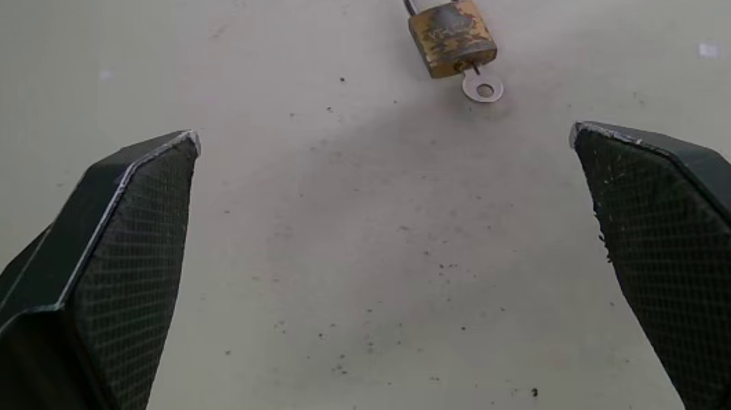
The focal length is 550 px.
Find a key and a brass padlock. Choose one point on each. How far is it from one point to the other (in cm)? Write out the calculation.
Key: at (481, 85), depth ~ 18.7 cm
Brass padlock: at (452, 35), depth ~ 19.0 cm
Difference across the image ~ 2.0 cm
Depth difference = 19.0 - 18.7 = 0.3 cm
Distance = sqrt(difference across the image**2 + depth difference**2) = sqrt(2.0**2 + 0.3**2) = 2.0 cm
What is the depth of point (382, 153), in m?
0.180
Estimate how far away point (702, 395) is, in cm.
6.7
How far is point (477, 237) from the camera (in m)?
0.158
